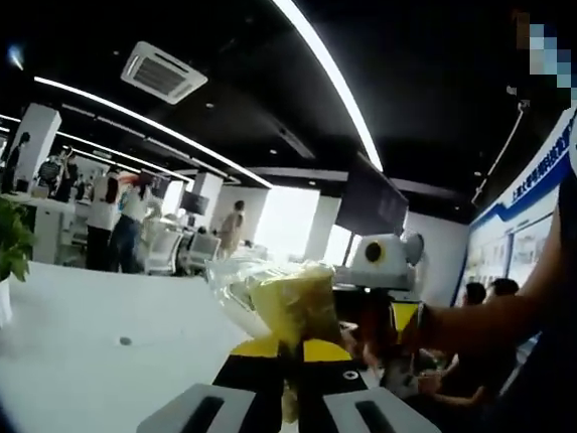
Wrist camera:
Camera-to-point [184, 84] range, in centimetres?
Approx. 183.1 centimetres.
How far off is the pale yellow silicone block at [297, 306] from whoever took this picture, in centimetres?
Approx. 10.9 centimetres.
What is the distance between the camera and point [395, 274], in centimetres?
Approx. 22.0 centimetres.
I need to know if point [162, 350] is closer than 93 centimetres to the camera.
Yes.
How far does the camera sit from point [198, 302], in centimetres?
Approx. 84.4 centimetres.
